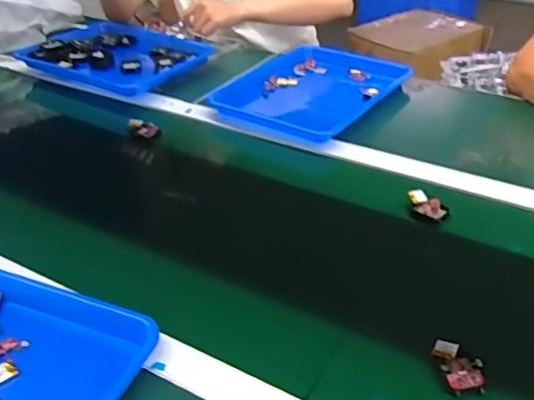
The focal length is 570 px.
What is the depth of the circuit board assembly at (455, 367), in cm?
53.2
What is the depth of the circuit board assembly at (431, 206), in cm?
73.4
